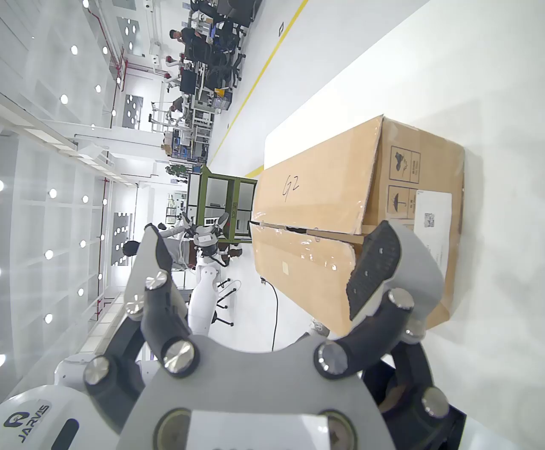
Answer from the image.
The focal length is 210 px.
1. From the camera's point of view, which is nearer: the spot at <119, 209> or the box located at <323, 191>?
box located at <323, 191>
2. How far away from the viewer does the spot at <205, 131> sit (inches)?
221.8
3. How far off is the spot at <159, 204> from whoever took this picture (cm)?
599.8
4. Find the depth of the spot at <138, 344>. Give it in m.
0.074
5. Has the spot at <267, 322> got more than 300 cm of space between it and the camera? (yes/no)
no
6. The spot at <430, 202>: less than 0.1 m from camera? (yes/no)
no
